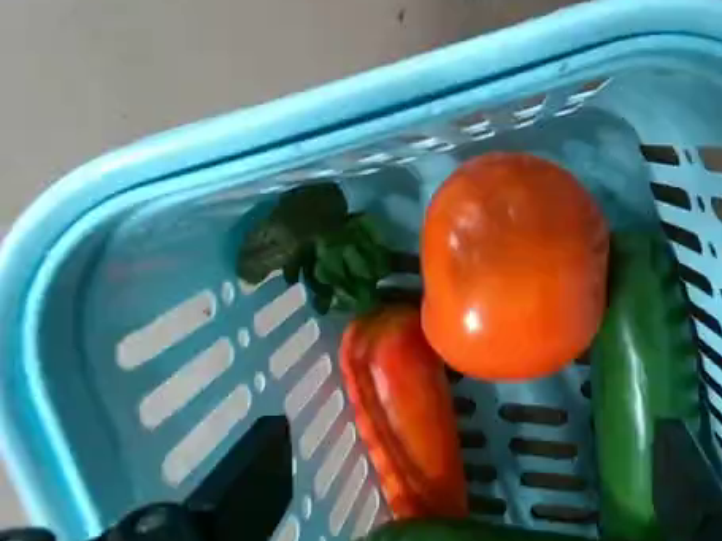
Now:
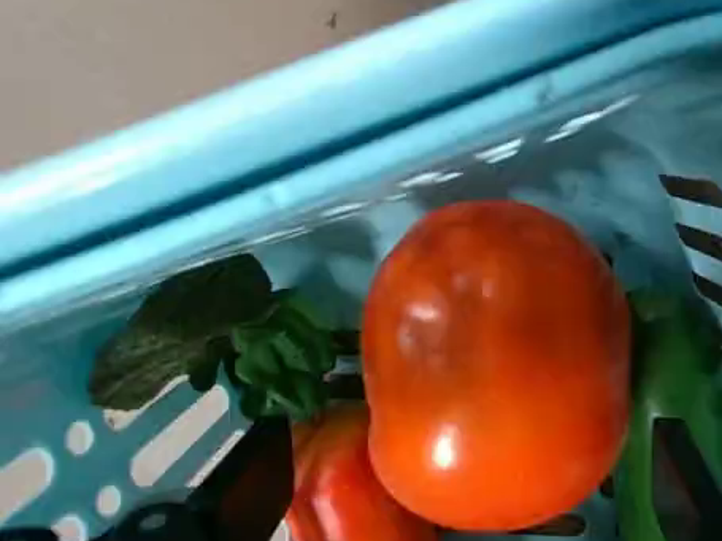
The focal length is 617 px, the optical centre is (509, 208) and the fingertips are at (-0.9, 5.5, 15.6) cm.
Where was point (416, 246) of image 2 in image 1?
[464, 178]
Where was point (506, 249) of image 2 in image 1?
[526, 185]
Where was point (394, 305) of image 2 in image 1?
[447, 216]
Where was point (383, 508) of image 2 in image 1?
[419, 376]
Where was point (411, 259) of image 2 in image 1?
[460, 187]
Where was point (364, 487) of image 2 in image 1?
[407, 360]
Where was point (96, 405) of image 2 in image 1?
[236, 273]
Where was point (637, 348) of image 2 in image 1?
[612, 266]
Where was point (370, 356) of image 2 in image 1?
[427, 251]
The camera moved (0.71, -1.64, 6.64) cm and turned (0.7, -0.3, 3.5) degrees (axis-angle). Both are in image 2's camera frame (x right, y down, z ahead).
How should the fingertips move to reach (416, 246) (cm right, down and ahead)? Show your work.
Match in image 1: (464, 178)
Lens distortion: small
With the camera's turn undone = (464, 178) rotated by (-0.7, 0.3, -3.5) degrees = (466, 188)
Shift in y = 188 − 246 = -58 px
Pixels from centre = 188 − 208 = -20 px
Depth = (focal length × move down − pixels from centre × move ahead) / shift = (617 × (-1.64) − (-20) × 6.64) / (-58) = (-1011.88 − (-132.8)) / (-58) = -879.08 / (-58) = 15.2 cm
Right of the camera = (x − centre x) × depth / focal length = (416 − 509) × 15.2 / 617 = -2.3 cm
Down from the camera = (y − centre y) × depth / focal length = (246 − 208) × 15.2 / 617 = 0.9 cm
From the fingertips = (right, down, depth) − fingertips = (-2.3, 0.9, 15.2) − (-0.9, 5.5, 15.6) = (-1.4, -4.6, -0.4) cm
Would the fingertips close on that exact spot? no
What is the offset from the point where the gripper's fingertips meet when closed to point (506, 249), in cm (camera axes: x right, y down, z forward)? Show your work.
Match in image 1: (526, 185)
Lens distortion: small
With the camera's turn undone = (526, 185) rotated by (-0.7, 0.3, -3.5) degrees = (528, 191)
Shift in y = 191 − 249 = -58 px
Pixels from centre = 191 − 208 = -17 px
Depth = (focal length × move down − pixels from centre × move ahead) / shift = (617 × (-1.64) − (-17) × 6.64) / (-58) = (-1011.88 − (-112.88)) / (-58) = -899 / (-58) = 15.5 cm
Right of the camera = (x − centre x) × depth / focal length = (506 − 509) × 15.5 / 617 = -0.1 cm
Down from the camera = (y − centre y) × depth / focal length = (249 − 208) × 15.5 / 617 = 1.0 cm
From the fingertips = (right, down, depth) − fingertips = (-0.1, 1.0, 15.5) − (-0.9, 5.5, 15.6) = (0.8, -4.5, -0.1) cm
Would the fingertips close on that exact spot? no
